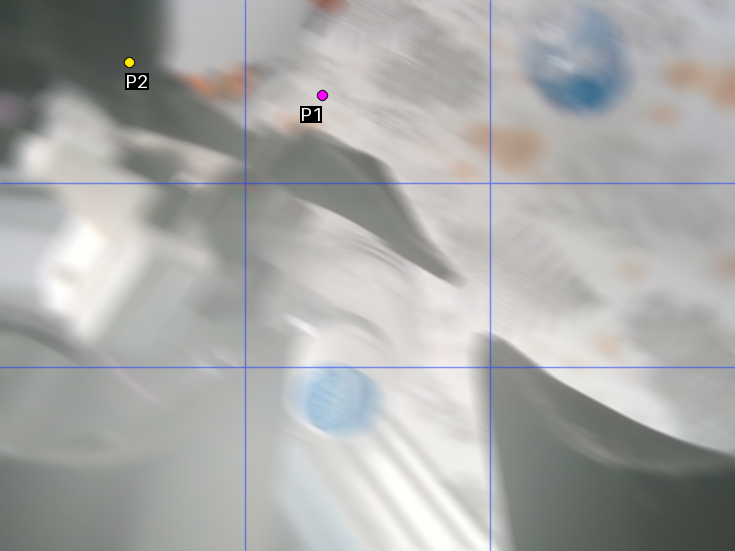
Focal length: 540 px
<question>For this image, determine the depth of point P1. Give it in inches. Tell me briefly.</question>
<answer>Roughly 26.2 inches.</answer>
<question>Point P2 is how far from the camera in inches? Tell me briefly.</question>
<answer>It's 8.5 inches away.</answer>
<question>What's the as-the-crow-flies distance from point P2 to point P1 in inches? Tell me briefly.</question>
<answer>About 18.6 inches.</answer>
